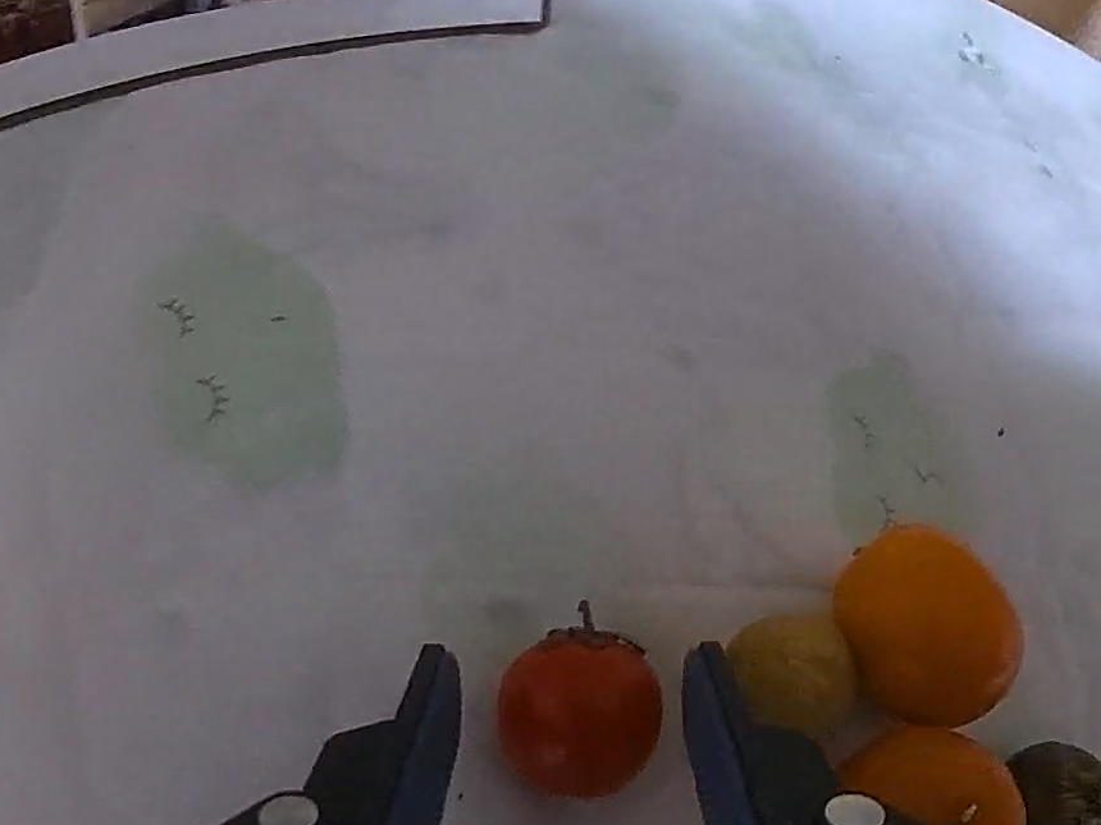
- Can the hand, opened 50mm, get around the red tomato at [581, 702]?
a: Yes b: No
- a: Yes
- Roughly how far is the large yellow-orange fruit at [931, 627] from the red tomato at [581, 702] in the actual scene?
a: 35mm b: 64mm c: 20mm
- b: 64mm
